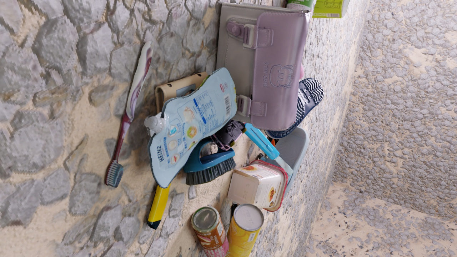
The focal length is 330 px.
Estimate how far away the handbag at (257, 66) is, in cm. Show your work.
Opposite edges: (262, 5), (262, 129)
Physical size parallel to the image plane ≈ 21.4 cm
Size in pixels = 129 - 5 = 124 px
Depth = focal length × physical size / size in pixels = 330 × 21.4 / 124 = 57.0 cm
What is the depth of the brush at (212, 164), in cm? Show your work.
Opposite edges: (184, 165), (235, 165)
Physical size parallel to the image plane ≈ 9.3 cm
Size in pixels = 235 - 184 = 51 px
Depth = focal length × physical size / size in pixels = 330 × 9.3 / 51 = 60.2 cm
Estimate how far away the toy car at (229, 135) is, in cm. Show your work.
Opposite edges: (217, 146), (244, 123)
Physical size parallel to the image plane ≈ 6.6 cm
Size in pixels = √((244 - 217)² + (146 - 123)²) = 35 px
Depth = focal length × physical size / size in pixels = 330 × 6.6 / 35 = 62.2 cm
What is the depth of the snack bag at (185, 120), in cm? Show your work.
Opposite edges: (232, 79), (150, 166)
Physical size parallel to the image plane ≈ 17.5 cm
Size in pixels = √((232 - 150)² + (166 - 79)²) = 120 px
Depth = focal length × physical size / size in pixels = 330 × 17.5 / 120 = 48.1 cm
